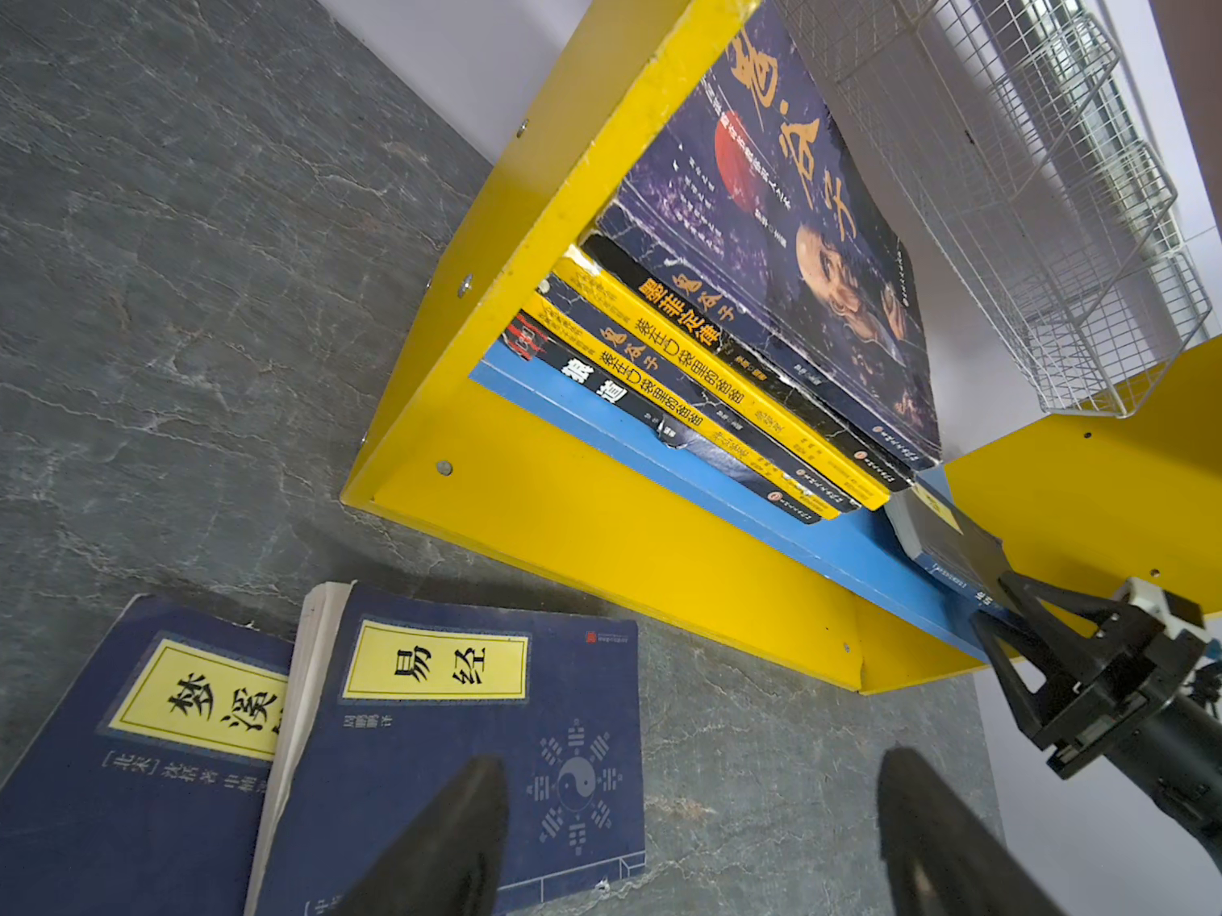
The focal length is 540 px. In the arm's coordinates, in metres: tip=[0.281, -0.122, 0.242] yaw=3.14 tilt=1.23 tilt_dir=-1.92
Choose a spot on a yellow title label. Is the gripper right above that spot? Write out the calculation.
Yellow title label: pixel (202, 700)
Spot straight below the gripper: (327, 853)
Gap right in the image ≈ -0.054 m
Gap up in the image ≈ 0.045 m
Image right, in the arm's axes = (cos(yaw), sin(yaw)) = (cos(3.14), sin(3.14)) = (-1.000, 0.002)
Image up, in the arm's axes = (-sin(yaw), cos(yaw)) = (-0.002, -1.000)
Move = gap right × image right + gap up × image up = -0.054 × (-1.000, 0.002) + 0.045 × (-0.002, -1.000) = (0.054, -0.045) m
New position = tip + move = (0.281, -0.122) + (0.054, -0.045) = (0.335, -0.167) m
Distance to move = √(0.054² + (-0.045)²) = 0.070 m
Lined up (within 0.02 m)? 0.070 ≥ 0.02, so no
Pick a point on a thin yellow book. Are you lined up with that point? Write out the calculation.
Thin yellow book: pixel (579, 270)
Spot straight below the gripper: (327, 853)
Gap right in the image ≈ -0.018 m (measured parallel to the ground, though from here the point appears right of the landing spot)
Gap up in the image ≈ 0.155 m
Image right, in the arm's axes = (cos(yaw), sin(yaw)) = (cos(3.14), sin(3.14)) = (-1.000, 0.002)
Image up, in the arm's axes = (-sin(yaw), cos(yaw)) = (-0.002, -1.000)
Move = gap right × image right + gap up × image up = -0.018 × (-1.000, 0.002) + 0.155 × (-0.002, -1.000) = (0.018, -0.155) m
New position = tip + move = (0.281, -0.122) + (0.018, -0.155) = (0.299, -0.277) m
Distance to move = √(0.018² + (-0.155)²) = 0.156 m
Lined up (within 0.02 m)? 0.156 ≥ 0.02, so no
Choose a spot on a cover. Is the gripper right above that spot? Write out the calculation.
Cover: pixel (746, 216)
Spot straight below the gripper: (327, 853)
Gap right in the image ≈ 0.031 m
Gap up in the image ≈ 0.196 m
Image right, in the arm's axes = (cos(yaw), sin(yaw)) = (cos(3.14), sin(3.14)) = (-1.000, 0.002)
Image up, in the arm's axes = (-sin(yaw), cos(yaw)) = (-0.002, -1.000)
Move = gap right × image right + gap up × image up = 0.031 × (-1.000, 0.002) + 0.196 × (-0.002, -1.000) = (-0.031, -0.196) m
New position = tip + move = (0.281, -0.122) + (-0.031, -0.196) = (0.250, -0.318) m
Distance to move = √((-0.031)² + (-0.196)²) = 0.198 m
Lined up (within 0.02 m)? 0.198 ≥ 0.02, so no
